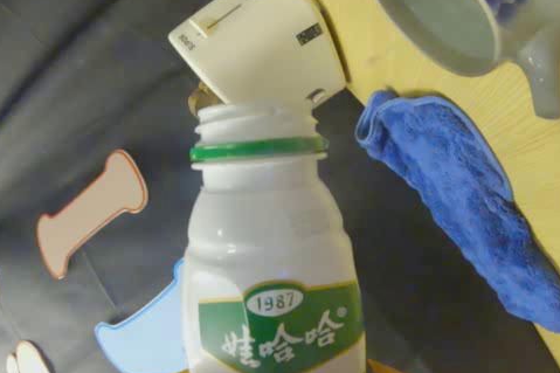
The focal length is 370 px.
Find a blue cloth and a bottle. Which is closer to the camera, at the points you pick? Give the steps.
Blue cloth: pixel (416, 133), depth ~ 38.0 cm
Bottle: pixel (270, 301), depth ~ 9.4 cm
Depths: 9.4 < 38.0
Closer: bottle
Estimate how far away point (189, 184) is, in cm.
63.0
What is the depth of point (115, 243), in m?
0.662
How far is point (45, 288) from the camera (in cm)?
71.0
